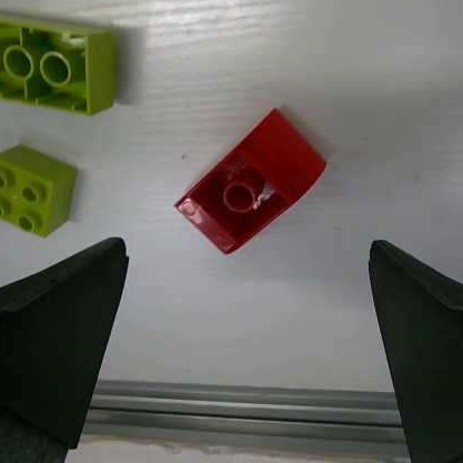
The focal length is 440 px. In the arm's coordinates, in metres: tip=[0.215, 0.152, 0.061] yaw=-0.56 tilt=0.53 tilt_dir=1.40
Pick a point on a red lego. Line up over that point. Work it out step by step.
Red lego: at (273, 165)
Spot straight below the gripper: (264, 215)
Offset right in the picture: about 0.003 m
Offset up in the picture: about 0.021 m
Picture right, in the arm's axes = (cos(yaw), sin(yaw)) = (cos(-0.56), sin(-0.56)) = (0.847, -0.531)
Picture up, in the arm's axes = (-sin(yaw), cos(yaw)) = (0.531, 0.847)
Move = offset right * picture right + offset up * picture up = 0.003 * (0.847, -0.531) + 0.021 * (0.531, 0.847) = (0.014, 0.016) m
Goal = tip + move = (0.215, 0.152) + (0.014, 0.016) = (0.229, 0.168) m
Distance to move = sqrt(0.014^2 + 0.016^2) = 0.021 m
Lined up before the move (within 0.02 m)? 0.021 >= 0.02, so no
